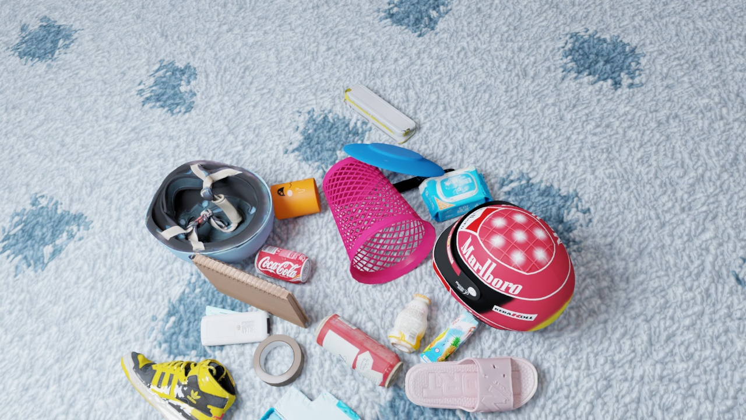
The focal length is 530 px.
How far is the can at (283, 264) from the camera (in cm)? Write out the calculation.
Opposite edges: (255, 257), (311, 272)
Real size across the line of sight ≈ 11.9 cm
Size in the image = √((311 − 255)² + (272 − 257)²) = 58 px
Depth = focal length × real size / size in the image = 530 × 11.9 / 58 = 108.7 cm
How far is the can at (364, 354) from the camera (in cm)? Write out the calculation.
Opposite edges: (319, 323), (396, 376)
Real size across the line of sight ≈ 17.4 cm
Size in the image = √((396 − 319)² + (376 − 323)²) = 93 px
Depth = focal length × real size / size in the image = 530 × 17.4 / 93 = 99.2 cm
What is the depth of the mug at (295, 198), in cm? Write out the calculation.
Opposite edges: (272, 203), (318, 194)
Real size across the line of sight ≈ 10.5 cm
Size in the image = √((318 − 272)² + (203 − 194)²) = 47 px
Depth = focal length × real size / size in the image = 530 × 10.5 / 47 = 118.4 cm
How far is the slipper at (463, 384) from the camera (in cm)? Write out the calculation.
Opposite edges: (405, 387), (537, 382)
Real size across the line of sight ≈ 23.2 cm
Size in the image = √((537 − 405)² + (387 − 382)²) = 132 px
Depth = focal length × real size / size in the image = 530 × 23.2 / 132 = 93.2 cm
